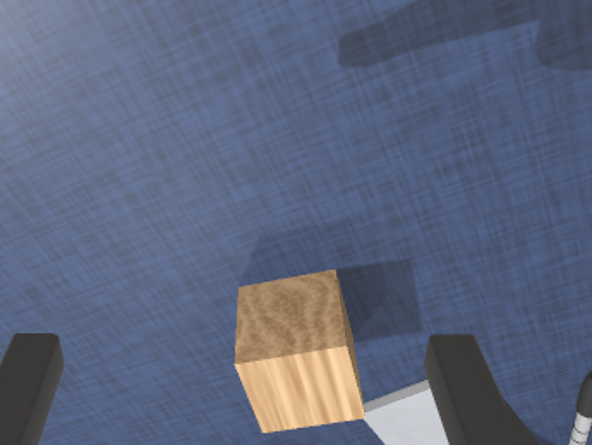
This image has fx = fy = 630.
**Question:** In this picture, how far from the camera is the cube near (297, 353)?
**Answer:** 22.4 centimeters.

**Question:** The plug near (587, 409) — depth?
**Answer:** 29.7 centimeters.

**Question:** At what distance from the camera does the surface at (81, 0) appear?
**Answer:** 18.6 centimeters.

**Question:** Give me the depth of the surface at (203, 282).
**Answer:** 25.6 centimeters.

